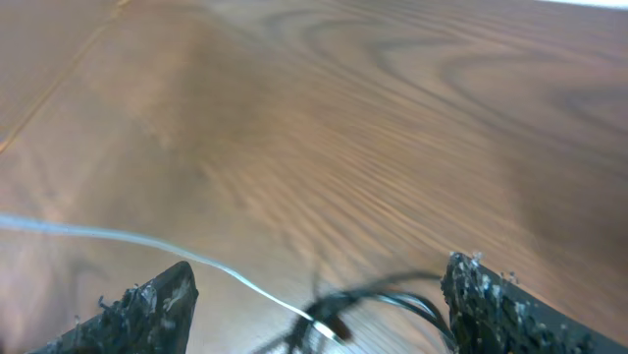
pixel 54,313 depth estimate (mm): 440
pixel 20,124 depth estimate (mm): 738
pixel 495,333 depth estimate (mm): 74
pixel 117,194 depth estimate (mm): 485
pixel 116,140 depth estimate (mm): 546
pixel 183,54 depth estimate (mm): 562
